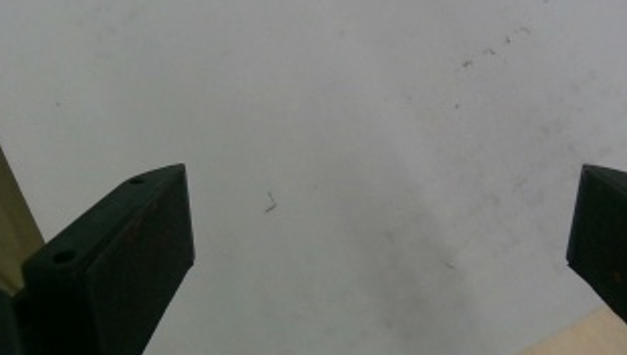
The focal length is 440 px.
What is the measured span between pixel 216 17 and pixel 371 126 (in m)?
0.09

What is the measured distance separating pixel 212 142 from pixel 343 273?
82 mm

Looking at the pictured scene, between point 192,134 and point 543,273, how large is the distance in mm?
163

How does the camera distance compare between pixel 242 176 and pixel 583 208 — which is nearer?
pixel 583 208

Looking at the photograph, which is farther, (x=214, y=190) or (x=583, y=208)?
(x=214, y=190)

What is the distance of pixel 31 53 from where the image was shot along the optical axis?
214 millimetres

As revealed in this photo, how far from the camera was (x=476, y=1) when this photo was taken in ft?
0.61

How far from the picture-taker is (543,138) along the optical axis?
7.10 inches

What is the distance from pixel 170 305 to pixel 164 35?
123 millimetres

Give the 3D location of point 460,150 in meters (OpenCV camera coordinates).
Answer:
(0.063, -0.012, 0.185)

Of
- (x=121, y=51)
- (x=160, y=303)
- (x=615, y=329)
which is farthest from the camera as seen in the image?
(x=121, y=51)

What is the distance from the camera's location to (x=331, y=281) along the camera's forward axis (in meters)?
0.19

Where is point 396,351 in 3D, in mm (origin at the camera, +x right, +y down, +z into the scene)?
(35, 73, 185)

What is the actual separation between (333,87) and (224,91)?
1.95 inches

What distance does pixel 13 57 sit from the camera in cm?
21.5

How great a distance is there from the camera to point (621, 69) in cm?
17.7

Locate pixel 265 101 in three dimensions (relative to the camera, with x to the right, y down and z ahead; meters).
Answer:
(-0.021, -0.034, 0.198)

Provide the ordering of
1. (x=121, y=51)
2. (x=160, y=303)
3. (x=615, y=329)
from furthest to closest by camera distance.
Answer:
(x=121, y=51) → (x=615, y=329) → (x=160, y=303)

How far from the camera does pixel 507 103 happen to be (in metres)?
0.18

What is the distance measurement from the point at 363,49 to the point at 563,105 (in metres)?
0.09

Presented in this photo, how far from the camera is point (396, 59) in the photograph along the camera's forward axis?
19.0cm

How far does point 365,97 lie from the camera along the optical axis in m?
0.19
